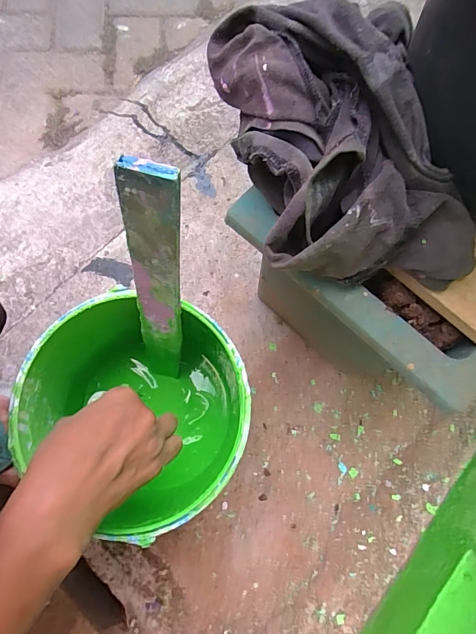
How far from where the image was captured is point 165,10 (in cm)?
82.1

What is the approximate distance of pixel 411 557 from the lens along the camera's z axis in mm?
458

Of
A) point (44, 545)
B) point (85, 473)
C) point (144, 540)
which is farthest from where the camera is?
point (144, 540)

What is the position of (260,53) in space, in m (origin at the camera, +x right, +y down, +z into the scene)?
(0.015, -0.177, 0.248)

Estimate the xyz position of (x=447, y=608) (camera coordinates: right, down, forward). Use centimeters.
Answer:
(19.2, 26.9, 38.6)

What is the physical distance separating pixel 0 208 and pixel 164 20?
573 millimetres

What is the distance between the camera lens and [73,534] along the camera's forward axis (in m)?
0.21

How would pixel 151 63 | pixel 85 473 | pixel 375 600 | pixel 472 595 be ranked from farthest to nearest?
pixel 151 63
pixel 375 600
pixel 472 595
pixel 85 473

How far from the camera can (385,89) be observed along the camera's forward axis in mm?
220

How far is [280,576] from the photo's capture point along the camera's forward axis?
45.1 cm

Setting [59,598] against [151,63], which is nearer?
[59,598]

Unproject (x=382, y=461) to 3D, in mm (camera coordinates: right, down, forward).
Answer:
(174, 175, 494)

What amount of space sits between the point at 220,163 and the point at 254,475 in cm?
45.2

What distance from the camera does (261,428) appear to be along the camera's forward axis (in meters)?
0.49

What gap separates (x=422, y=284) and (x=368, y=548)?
1.104ft

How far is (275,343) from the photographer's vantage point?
0.52 meters

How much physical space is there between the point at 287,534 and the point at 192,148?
1.838 ft

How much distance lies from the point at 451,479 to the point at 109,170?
645 millimetres

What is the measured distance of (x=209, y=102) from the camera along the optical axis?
650mm

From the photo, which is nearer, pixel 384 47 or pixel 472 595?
pixel 384 47

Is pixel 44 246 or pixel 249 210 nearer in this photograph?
pixel 249 210

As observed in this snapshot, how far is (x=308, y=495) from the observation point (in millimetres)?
476

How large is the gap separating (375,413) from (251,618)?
0.27 m
